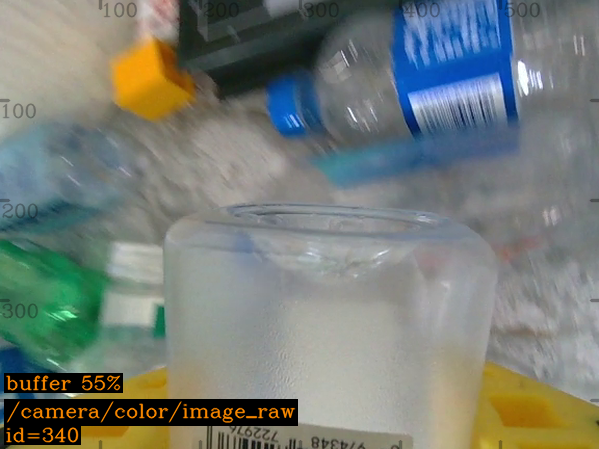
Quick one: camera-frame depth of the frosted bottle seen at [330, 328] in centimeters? 5.7 centimetres
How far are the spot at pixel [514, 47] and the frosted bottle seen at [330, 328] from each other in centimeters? 13.0 centimetres
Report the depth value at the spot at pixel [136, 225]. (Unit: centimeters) 28.0 centimetres
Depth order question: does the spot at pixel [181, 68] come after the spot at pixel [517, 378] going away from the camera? yes
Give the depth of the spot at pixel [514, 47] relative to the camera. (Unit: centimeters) 13.7 centimetres
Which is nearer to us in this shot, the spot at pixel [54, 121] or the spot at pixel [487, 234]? the spot at pixel [487, 234]
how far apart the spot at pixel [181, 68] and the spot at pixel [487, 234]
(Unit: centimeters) 18.3 centimetres
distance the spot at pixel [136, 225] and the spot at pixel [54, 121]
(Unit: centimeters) 8.2 centimetres
